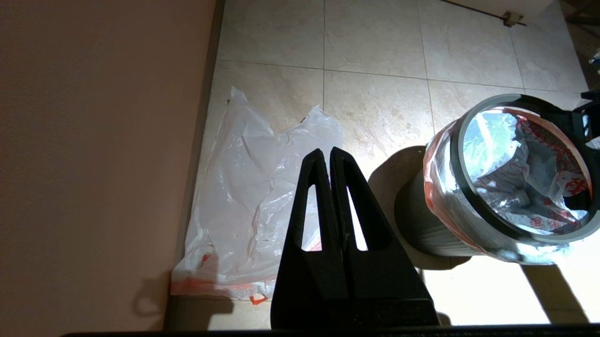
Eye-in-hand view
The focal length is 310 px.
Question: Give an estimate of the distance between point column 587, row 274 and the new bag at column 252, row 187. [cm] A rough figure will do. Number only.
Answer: 84

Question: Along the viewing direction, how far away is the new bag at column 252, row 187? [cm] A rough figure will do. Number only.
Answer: 54

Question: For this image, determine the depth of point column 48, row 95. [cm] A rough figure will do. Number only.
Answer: 22

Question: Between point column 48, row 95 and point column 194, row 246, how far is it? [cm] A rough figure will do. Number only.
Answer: 39

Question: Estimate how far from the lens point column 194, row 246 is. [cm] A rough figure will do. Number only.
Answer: 56

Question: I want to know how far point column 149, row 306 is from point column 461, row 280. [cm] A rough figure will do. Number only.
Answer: 65

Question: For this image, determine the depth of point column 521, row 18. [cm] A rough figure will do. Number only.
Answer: 98

